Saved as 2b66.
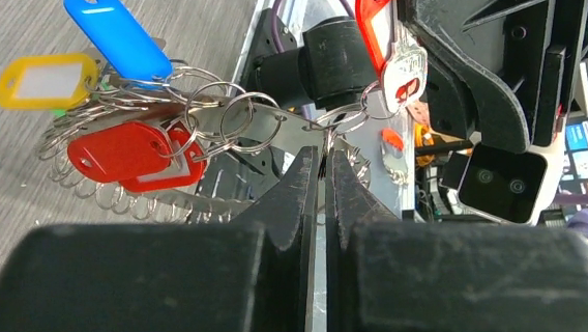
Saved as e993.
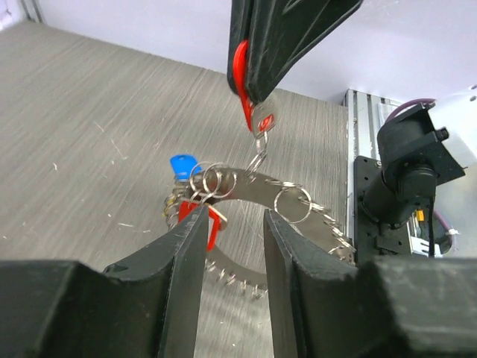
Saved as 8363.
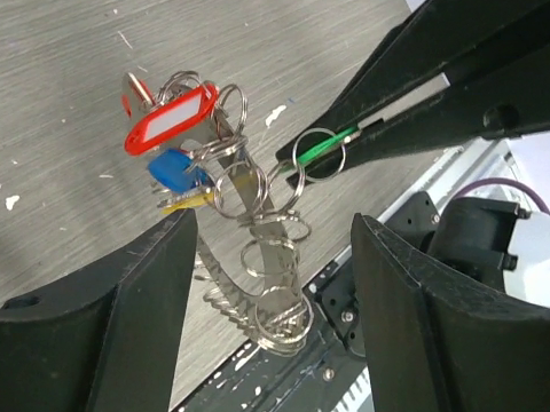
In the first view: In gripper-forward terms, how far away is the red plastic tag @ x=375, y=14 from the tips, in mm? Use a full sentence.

Along where the gripper points, the separation between its tips and the red plastic tag @ x=375, y=14 is 19 millimeters.

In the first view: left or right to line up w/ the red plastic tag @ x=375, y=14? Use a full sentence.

To reach the red plastic tag @ x=375, y=14, the hand has to go right.

